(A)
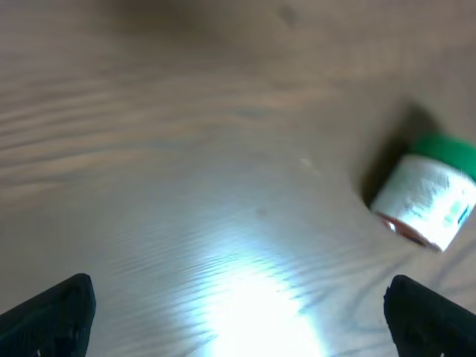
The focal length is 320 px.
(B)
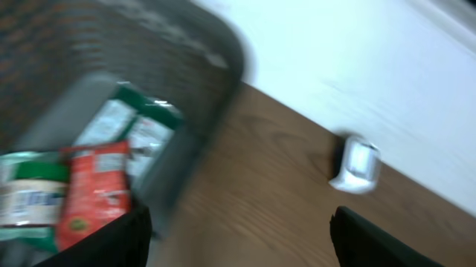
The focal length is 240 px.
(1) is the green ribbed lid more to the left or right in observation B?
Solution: Left
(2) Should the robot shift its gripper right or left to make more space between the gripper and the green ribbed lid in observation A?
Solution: Left
